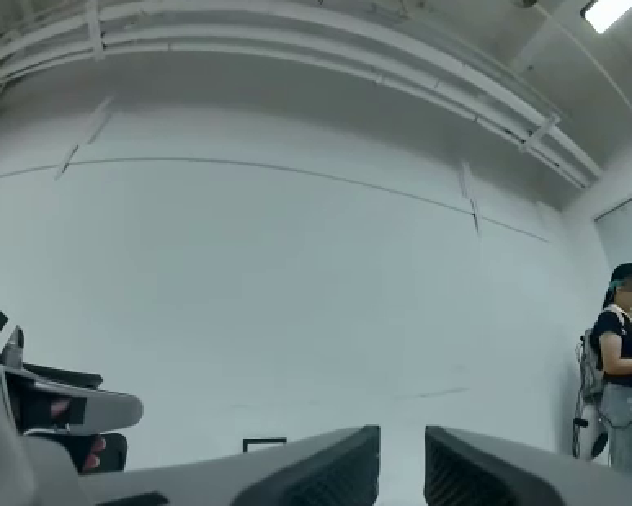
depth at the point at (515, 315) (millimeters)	1081
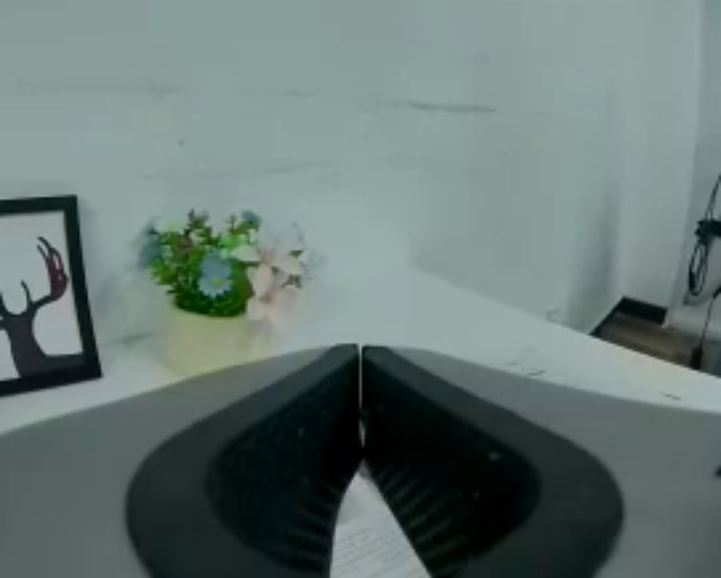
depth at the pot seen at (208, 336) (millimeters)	436
